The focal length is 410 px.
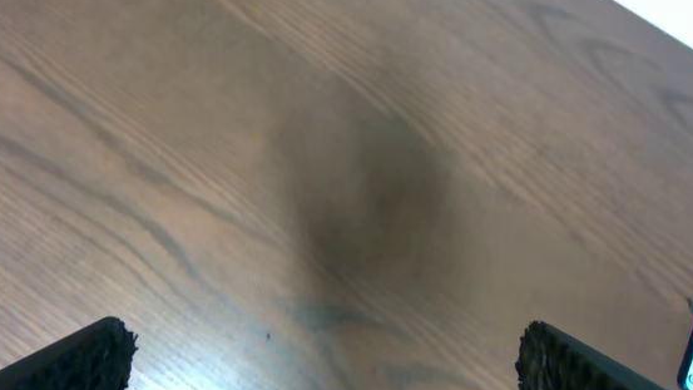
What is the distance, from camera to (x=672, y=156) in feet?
1.603

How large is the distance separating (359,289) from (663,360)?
1.012 feet

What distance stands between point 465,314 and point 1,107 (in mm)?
474

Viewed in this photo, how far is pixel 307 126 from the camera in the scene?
0.414 m

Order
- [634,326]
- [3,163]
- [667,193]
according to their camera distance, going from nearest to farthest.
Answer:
1. [3,163]
2. [634,326]
3. [667,193]

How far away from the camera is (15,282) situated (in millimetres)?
321

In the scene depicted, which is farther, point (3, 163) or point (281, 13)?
point (281, 13)

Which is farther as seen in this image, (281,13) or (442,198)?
(281,13)

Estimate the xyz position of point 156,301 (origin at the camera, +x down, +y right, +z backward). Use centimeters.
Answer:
(9.0, -16.2, -33.7)

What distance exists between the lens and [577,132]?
18.68 inches

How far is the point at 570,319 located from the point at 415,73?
29.8cm

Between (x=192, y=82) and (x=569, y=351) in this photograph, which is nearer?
(x=569, y=351)

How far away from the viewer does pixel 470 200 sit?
422mm

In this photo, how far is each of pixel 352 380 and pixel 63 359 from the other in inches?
12.24

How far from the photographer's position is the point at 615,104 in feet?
1.634

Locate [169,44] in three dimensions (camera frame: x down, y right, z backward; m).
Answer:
(-0.156, -0.183, -0.414)

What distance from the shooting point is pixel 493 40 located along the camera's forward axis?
0.496 meters

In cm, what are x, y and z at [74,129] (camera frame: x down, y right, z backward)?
(-6.1, -25.5, -36.9)

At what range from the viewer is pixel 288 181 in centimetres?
39.2

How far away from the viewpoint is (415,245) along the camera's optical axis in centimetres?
39.5

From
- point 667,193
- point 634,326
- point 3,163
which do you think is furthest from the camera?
point 667,193

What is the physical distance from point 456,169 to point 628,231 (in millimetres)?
199

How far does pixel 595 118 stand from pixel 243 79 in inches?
15.92
